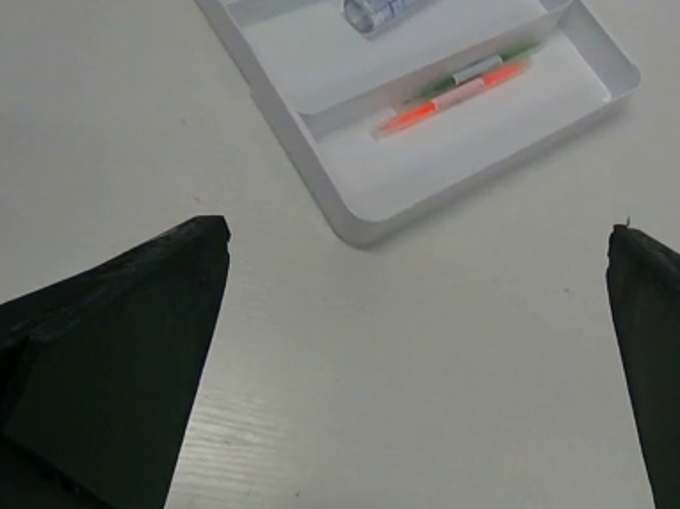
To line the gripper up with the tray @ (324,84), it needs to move 8 centimeters to the left.
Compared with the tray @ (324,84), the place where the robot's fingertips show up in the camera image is lower.
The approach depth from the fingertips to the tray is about 27 centimeters.
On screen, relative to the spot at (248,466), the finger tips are higher.
